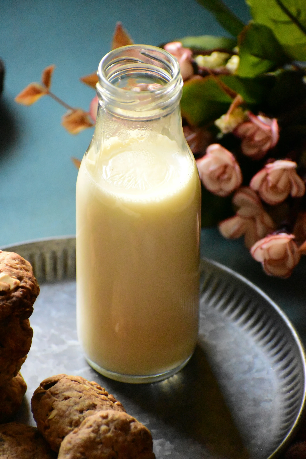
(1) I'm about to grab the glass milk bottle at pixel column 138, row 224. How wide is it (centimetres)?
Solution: 5.1
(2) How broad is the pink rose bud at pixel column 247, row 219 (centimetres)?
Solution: 3.1
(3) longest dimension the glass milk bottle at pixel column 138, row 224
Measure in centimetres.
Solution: 14.2
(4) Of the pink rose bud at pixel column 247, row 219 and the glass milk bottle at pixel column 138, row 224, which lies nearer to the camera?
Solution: glass milk bottle
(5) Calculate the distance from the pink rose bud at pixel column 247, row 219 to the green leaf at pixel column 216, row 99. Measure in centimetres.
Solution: 6.5
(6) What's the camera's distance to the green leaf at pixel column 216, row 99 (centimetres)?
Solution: 44.2
